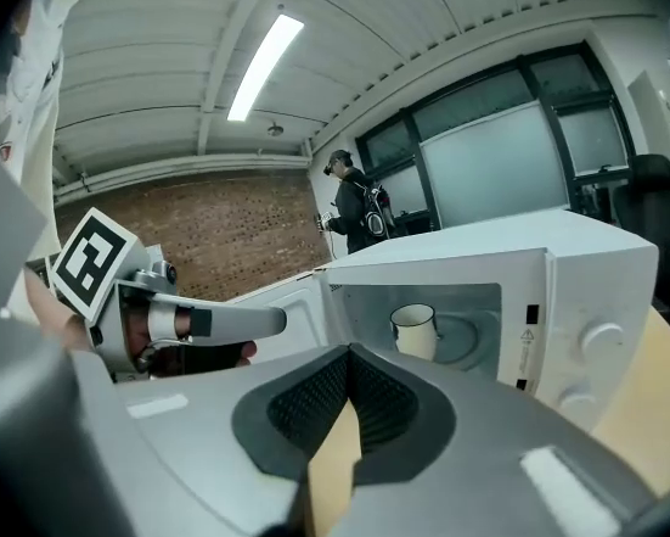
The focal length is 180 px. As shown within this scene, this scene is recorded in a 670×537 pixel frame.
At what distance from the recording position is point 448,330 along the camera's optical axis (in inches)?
13.58

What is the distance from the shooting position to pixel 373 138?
2270 millimetres

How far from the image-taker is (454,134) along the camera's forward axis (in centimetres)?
147.1

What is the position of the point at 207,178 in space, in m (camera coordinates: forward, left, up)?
(2.107, 1.765, 1.199)

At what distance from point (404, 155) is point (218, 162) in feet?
7.992

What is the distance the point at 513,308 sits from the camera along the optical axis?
13.2 cm

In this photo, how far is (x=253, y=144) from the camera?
2264mm

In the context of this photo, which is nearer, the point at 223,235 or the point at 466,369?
the point at 466,369

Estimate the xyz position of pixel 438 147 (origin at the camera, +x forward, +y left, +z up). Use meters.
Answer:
(1.657, -1.155, 1.373)

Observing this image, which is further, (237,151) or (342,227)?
(237,151)

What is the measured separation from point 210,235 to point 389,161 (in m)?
2.600

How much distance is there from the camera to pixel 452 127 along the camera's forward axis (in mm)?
1471

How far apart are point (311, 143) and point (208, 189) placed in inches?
68.75

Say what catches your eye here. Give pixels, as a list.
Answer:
- open microwave [570, 305]

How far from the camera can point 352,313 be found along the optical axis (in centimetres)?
38.6

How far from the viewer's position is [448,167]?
1.658 metres

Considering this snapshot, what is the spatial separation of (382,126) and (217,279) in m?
3.062

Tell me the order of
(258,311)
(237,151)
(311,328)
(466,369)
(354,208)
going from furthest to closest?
(237,151), (354,208), (311,328), (466,369), (258,311)
